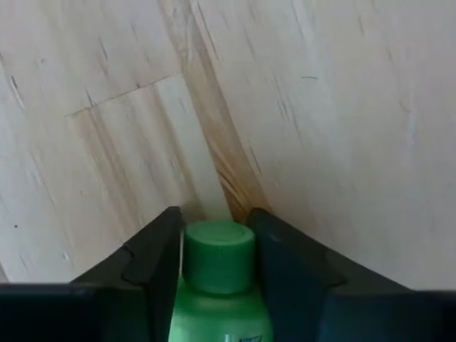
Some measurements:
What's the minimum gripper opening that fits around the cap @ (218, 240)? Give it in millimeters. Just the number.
20
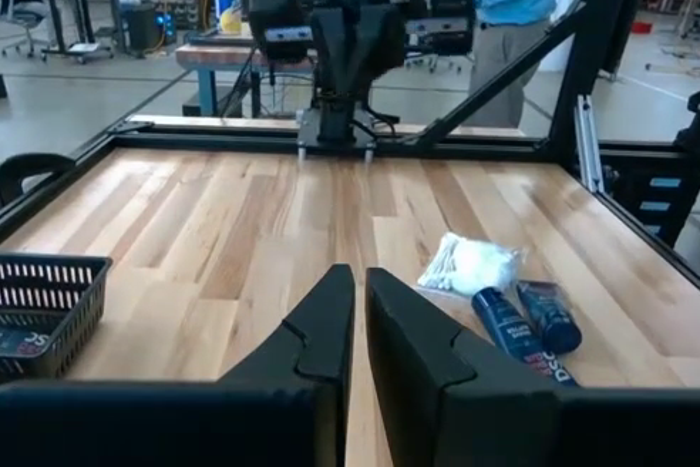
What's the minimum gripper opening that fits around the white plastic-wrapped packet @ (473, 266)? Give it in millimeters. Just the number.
77
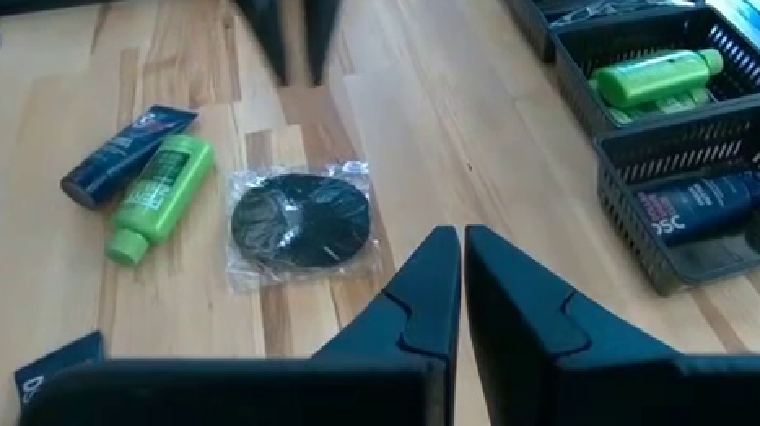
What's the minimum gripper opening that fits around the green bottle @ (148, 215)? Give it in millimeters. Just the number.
40
